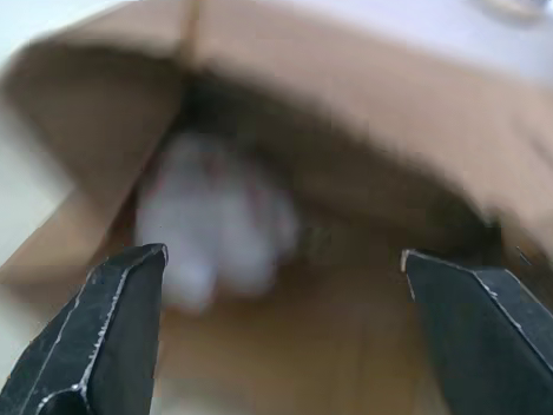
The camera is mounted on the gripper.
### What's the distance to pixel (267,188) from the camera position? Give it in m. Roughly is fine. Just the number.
0.19

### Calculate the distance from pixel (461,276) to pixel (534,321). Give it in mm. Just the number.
15

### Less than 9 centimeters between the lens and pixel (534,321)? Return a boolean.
true

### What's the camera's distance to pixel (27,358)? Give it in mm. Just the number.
60

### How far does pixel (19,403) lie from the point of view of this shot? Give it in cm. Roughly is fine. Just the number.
5

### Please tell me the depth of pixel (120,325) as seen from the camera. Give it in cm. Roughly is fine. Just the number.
7

